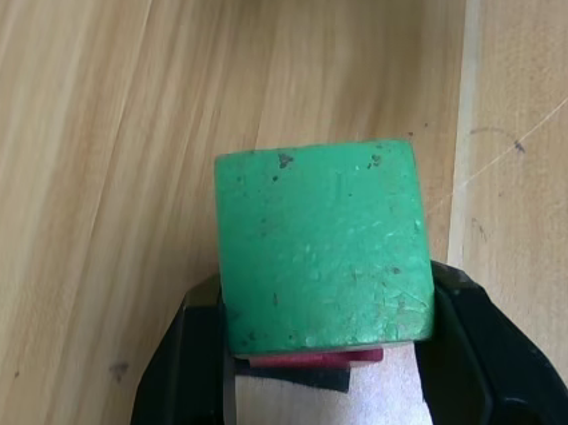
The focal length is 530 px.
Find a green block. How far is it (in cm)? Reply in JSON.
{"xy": [325, 263], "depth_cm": 10.7}
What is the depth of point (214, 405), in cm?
8.5
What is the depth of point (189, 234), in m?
0.215
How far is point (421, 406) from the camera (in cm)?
19.6
